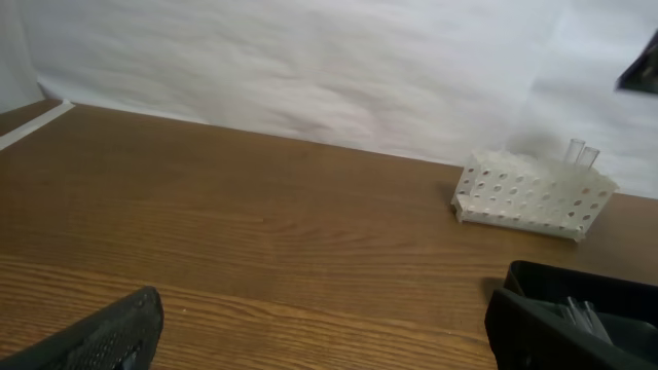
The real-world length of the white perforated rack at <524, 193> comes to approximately 188 millimetres.
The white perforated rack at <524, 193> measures 101 millimetres across.
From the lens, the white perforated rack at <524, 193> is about 448 millimetres away.
